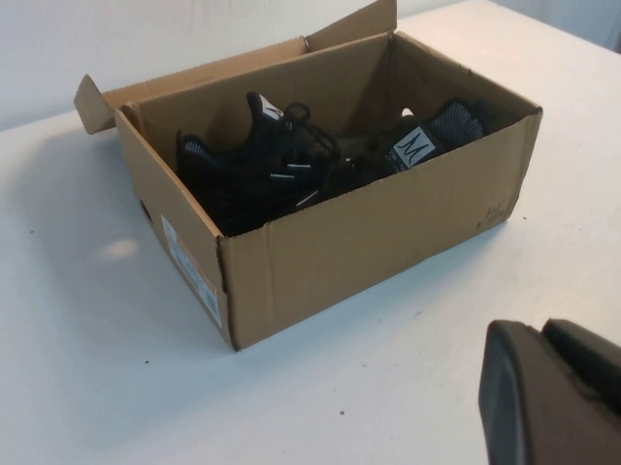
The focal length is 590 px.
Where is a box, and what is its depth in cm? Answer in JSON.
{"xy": [369, 233], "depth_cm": 47.7}
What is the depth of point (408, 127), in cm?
49.5
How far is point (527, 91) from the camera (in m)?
0.795
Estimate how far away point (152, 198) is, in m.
0.518
